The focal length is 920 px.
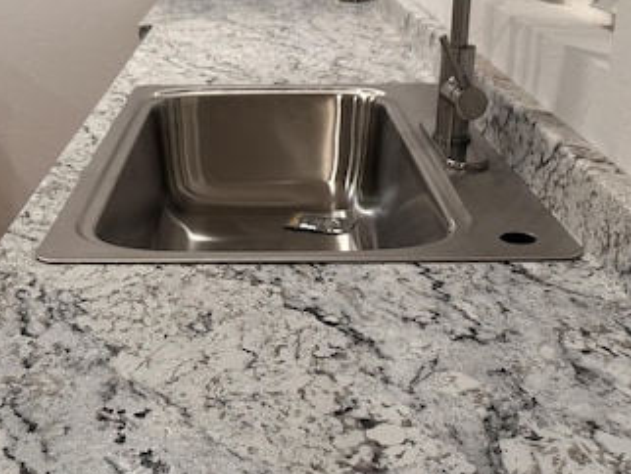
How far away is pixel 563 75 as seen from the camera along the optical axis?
1.08m

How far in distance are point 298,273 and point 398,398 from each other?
22 cm

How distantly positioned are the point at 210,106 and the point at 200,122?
30mm

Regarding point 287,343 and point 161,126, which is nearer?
point 287,343

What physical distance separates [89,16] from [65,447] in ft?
7.70

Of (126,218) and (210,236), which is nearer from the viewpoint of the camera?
(126,218)

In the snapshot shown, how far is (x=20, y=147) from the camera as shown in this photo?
2.84 m

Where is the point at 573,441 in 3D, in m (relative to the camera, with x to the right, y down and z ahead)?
(0.16, 0.13, 0.59)

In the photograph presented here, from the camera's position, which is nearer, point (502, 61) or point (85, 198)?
point (85, 198)

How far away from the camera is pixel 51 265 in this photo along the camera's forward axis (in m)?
0.83

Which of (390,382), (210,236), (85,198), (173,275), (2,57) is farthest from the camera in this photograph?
(2,57)

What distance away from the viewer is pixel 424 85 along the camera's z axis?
1.53 meters

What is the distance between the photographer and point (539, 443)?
1.92 ft

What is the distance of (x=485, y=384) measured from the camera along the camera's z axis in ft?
2.14

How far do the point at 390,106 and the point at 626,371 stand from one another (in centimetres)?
81

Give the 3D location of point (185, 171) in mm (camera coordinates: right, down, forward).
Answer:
(-210, -105, 1476)

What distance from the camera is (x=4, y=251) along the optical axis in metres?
0.86

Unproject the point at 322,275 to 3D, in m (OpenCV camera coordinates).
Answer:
(0.01, 0.03, 0.82)

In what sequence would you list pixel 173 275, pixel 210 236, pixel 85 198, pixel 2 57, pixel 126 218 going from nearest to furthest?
pixel 173 275
pixel 85 198
pixel 126 218
pixel 210 236
pixel 2 57

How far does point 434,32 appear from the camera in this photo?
5.60ft

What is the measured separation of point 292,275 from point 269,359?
0.51 feet

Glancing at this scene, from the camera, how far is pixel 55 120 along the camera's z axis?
9.26 ft

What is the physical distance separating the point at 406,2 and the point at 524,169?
1066 millimetres
